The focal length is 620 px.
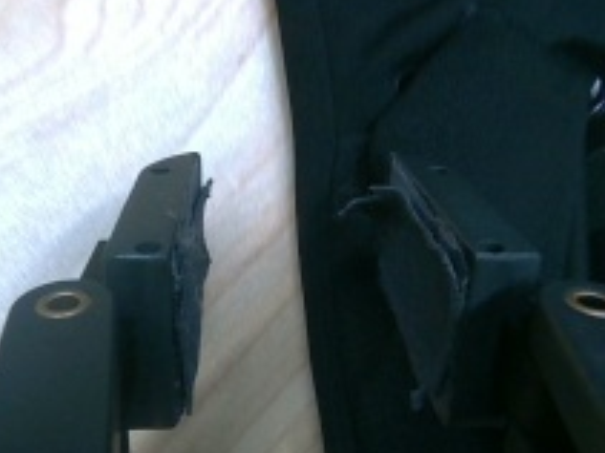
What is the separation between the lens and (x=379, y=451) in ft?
0.310

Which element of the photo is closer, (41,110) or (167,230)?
(167,230)

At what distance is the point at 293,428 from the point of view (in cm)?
10.5

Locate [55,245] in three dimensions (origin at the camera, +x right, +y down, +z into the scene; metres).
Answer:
(-0.043, 0.003, 0.106)

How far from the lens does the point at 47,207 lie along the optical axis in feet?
0.354

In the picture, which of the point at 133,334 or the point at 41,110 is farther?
the point at 41,110

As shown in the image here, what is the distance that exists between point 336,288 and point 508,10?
0.074 metres

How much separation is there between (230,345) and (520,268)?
0.052 meters

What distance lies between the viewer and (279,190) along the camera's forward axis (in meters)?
0.119

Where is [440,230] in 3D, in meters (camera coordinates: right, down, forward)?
(0.018, 0.001, 0.084)

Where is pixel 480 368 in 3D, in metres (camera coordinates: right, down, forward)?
(0.022, 0.018, 0.079)

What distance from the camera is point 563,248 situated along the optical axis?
0.370 feet

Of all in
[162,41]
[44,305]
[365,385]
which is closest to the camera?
[44,305]

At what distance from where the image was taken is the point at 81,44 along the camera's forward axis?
0.397ft

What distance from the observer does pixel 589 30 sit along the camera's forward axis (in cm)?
13.7

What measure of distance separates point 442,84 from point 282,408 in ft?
0.226

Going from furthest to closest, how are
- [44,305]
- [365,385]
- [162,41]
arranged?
1. [162,41]
2. [365,385]
3. [44,305]

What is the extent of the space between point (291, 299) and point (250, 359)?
1.3 cm

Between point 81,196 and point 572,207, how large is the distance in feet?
0.291

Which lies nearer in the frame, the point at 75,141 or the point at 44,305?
the point at 44,305

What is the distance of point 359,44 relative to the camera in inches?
4.88

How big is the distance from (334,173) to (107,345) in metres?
0.061

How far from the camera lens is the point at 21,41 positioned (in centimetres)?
11.8
